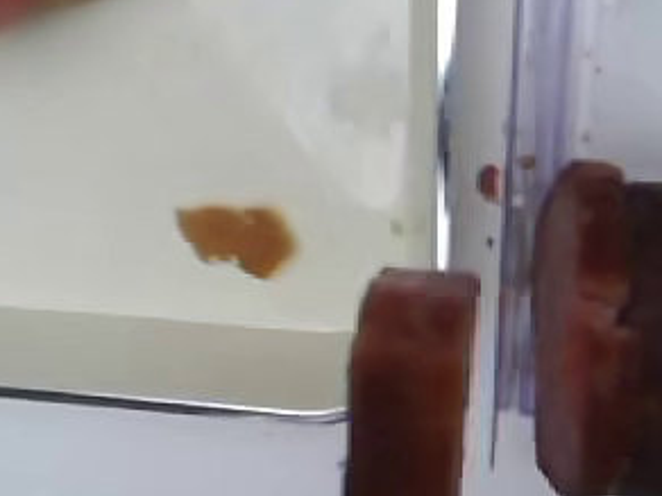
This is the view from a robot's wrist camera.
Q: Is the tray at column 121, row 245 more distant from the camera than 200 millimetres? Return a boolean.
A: True
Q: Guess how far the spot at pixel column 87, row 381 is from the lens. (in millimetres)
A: About 237 millimetres.
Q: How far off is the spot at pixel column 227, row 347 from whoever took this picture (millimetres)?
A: About 243 millimetres.
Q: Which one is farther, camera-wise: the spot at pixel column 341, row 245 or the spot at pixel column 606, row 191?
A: The spot at pixel column 341, row 245.
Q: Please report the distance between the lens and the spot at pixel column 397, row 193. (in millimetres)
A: About 231 millimetres.
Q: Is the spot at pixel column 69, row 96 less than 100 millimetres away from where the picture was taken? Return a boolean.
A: False
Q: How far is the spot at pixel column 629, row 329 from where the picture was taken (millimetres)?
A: About 171 millimetres.
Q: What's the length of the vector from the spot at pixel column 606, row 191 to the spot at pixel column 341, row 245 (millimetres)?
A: About 71 millimetres.
